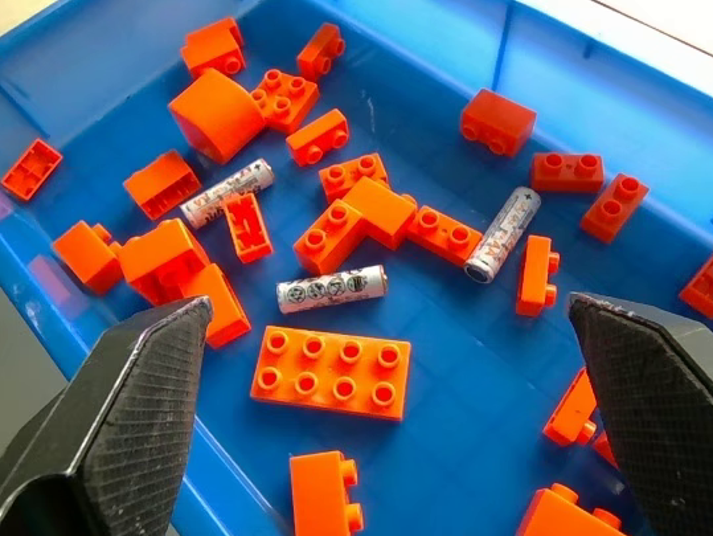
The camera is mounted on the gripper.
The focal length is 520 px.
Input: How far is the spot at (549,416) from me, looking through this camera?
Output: 19.5 centimetres
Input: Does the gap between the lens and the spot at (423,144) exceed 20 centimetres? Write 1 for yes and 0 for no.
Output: 1
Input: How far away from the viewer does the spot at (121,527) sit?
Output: 6.1 centimetres
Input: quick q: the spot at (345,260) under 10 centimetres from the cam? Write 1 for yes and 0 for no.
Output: 0
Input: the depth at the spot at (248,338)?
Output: 22.4 centimetres
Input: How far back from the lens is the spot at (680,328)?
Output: 7.4 centimetres
